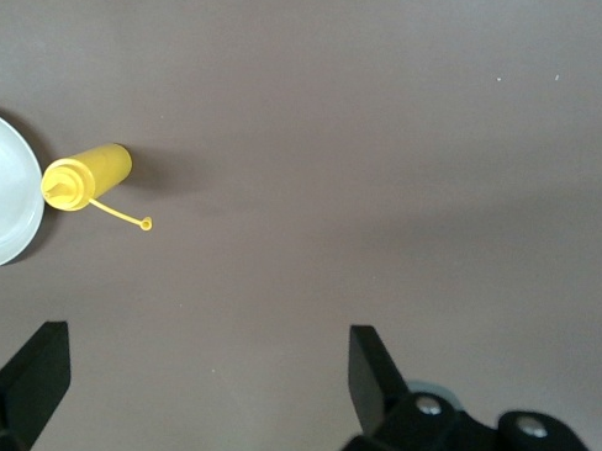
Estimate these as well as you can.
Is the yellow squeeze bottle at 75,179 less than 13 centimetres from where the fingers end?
Nope
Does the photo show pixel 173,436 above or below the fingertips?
Below
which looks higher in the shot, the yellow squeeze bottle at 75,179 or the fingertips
The yellow squeeze bottle at 75,179
